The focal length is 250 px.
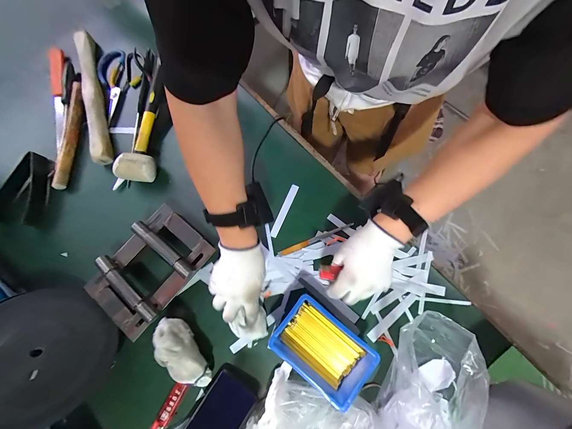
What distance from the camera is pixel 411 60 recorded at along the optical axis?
228 mm

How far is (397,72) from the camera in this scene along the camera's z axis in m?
0.24

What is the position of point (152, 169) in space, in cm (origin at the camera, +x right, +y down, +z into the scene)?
(-26.1, -8.7, 48.2)

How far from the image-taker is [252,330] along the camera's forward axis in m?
0.41

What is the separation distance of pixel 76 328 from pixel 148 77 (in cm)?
53.2

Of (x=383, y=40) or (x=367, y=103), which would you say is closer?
(x=383, y=40)

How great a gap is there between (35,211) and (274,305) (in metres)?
0.52

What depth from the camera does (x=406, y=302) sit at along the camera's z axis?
0.43 meters

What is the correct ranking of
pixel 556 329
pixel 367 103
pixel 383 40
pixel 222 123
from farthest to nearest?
pixel 556 329 > pixel 367 103 > pixel 222 123 > pixel 383 40

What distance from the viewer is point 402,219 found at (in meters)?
0.32

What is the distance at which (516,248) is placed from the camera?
1237 mm

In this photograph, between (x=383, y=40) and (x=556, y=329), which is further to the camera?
(x=556, y=329)

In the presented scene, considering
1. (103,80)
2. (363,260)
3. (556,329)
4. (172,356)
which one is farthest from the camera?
(556,329)

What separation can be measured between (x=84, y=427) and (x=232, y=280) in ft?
1.17

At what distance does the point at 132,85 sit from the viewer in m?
0.58

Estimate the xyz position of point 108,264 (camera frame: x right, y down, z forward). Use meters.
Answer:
(-0.302, 0.085, 0.418)

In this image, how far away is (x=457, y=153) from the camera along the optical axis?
29.3cm

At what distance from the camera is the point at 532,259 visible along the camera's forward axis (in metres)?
1.22

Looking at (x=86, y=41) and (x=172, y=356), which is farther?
(x=86, y=41)

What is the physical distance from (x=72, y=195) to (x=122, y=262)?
0.20 meters

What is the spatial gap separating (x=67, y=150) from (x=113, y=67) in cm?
24.0

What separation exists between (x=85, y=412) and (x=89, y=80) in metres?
0.68

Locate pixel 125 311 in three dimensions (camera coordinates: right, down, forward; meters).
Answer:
(-0.270, 0.164, 0.415)
